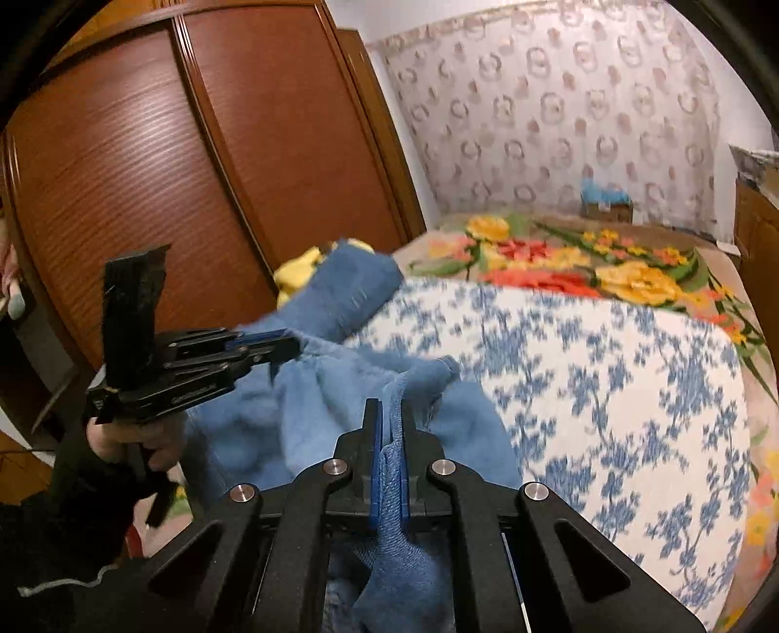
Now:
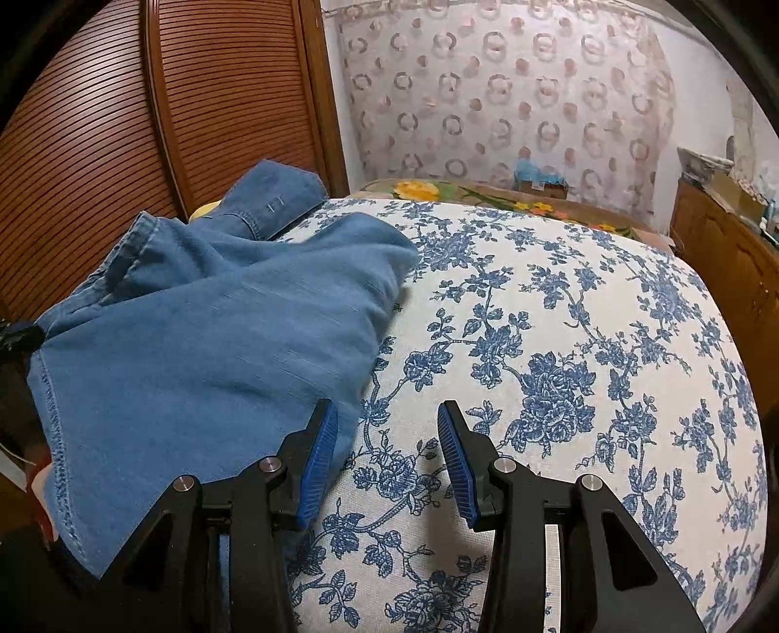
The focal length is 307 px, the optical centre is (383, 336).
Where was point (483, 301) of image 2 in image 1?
[524, 409]
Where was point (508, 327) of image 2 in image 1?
[537, 434]
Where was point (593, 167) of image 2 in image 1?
[654, 179]
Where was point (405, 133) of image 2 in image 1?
[470, 162]
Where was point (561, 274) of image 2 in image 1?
[595, 374]
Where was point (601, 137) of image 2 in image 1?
[656, 145]
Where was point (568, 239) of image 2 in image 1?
[611, 327]
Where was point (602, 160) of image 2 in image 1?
[661, 170]
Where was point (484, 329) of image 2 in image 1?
[520, 436]
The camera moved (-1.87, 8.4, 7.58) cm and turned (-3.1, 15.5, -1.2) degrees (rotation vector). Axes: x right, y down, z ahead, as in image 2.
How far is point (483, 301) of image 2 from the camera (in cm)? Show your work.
Same point in image 1: (524, 409)
Lens distortion: too large to triangulate
Estimated depth ≈ 22.3 cm
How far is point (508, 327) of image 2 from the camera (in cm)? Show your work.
Same point in image 1: (537, 434)
Lens distortion: too large to triangulate
Estimated depth ≈ 20.2 cm
